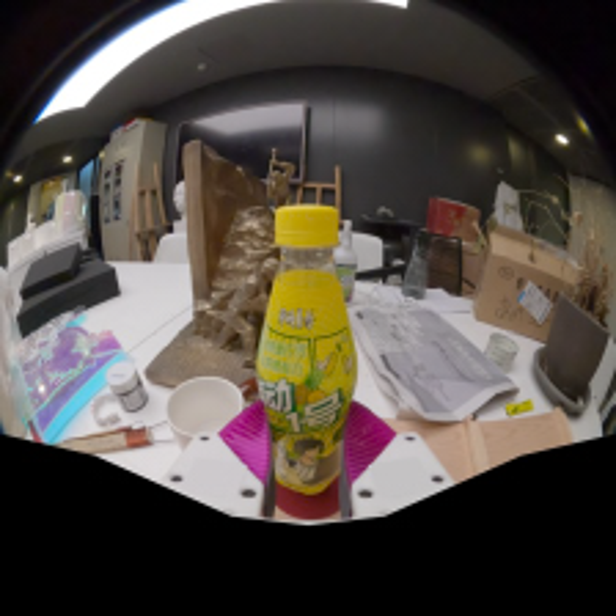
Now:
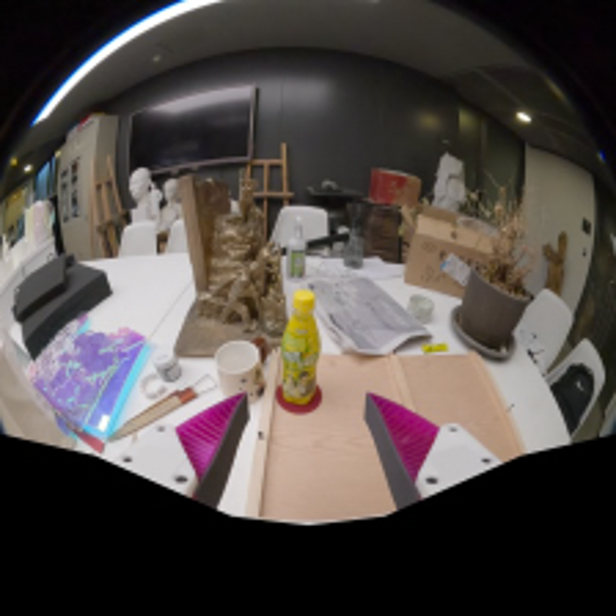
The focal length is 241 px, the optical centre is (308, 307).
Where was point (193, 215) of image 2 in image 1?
[197, 191]
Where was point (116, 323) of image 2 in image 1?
[105, 324]
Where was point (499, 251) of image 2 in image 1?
[588, 269]
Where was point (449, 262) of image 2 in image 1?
[527, 293]
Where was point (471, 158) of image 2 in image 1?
[523, 190]
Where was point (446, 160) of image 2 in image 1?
[503, 190]
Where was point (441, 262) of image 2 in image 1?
[518, 293]
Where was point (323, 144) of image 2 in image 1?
[378, 170]
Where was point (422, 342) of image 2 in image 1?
[506, 400]
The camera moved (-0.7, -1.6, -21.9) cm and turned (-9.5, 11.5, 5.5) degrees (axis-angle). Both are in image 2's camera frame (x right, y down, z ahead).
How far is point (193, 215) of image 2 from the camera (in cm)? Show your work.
Match in image 1: (197, 191)
Lens distortion: too large to triangulate
Depth ≈ 47.6 cm
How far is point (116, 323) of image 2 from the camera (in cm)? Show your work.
Match in image 1: (105, 324)
Lens distortion: too large to triangulate
Depth ≈ 58.3 cm
